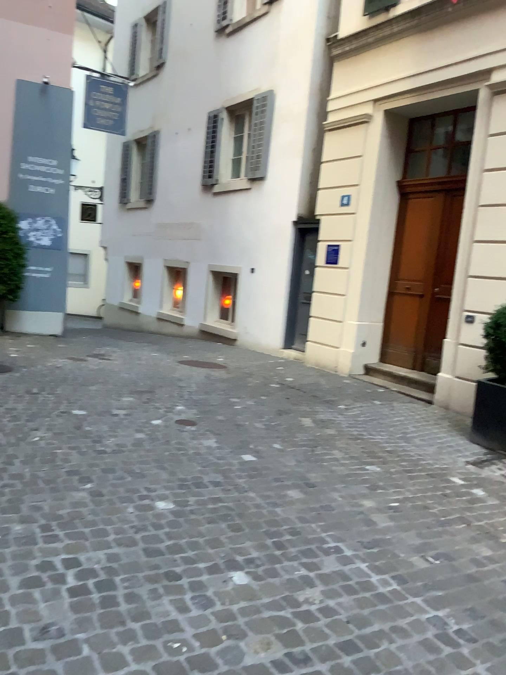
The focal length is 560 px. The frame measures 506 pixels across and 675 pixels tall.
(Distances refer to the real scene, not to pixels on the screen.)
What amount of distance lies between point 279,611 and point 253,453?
1.92 metres

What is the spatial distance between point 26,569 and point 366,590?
4.74ft

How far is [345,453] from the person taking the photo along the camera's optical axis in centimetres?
440

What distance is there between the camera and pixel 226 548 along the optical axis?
2.66 meters

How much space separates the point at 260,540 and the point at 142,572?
69cm

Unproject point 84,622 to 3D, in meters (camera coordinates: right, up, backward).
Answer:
(-0.59, -1.03, -1.97)

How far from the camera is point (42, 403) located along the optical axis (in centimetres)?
443

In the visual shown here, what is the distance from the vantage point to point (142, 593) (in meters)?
2.19

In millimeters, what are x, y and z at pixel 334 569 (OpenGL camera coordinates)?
(388, -1123, -2631)

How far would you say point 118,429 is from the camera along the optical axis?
4145mm

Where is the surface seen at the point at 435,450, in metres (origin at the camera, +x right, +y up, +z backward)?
(1.55, -1.02, -4.75)

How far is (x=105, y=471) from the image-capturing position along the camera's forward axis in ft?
10.8

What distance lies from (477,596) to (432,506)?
1.05 meters

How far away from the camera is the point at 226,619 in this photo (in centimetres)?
212

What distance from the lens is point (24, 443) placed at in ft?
11.5

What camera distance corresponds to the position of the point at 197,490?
3.26 meters
